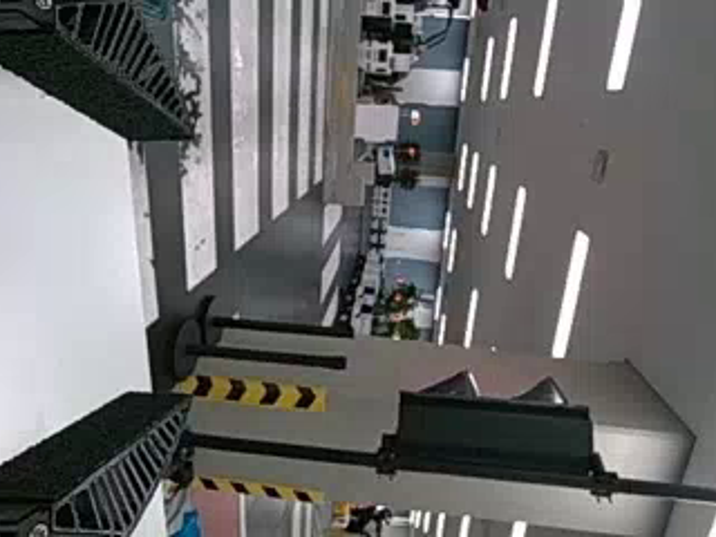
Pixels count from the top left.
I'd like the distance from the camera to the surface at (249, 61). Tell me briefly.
The depth of the surface at (249, 61) is 10.7 feet.
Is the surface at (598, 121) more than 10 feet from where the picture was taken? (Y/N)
Y.
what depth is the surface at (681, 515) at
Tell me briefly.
Along the camera's viewing axis, the surface at (681, 515) is 8.1 feet out.
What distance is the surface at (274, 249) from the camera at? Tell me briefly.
The estimated depth of the surface at (274, 249) from the camera is 14.4 feet.
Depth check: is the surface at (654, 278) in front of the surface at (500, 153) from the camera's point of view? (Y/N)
Y.
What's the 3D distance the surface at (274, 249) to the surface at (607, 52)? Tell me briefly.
From the surface at (274, 249) to the surface at (607, 52) it is 10.8 feet.
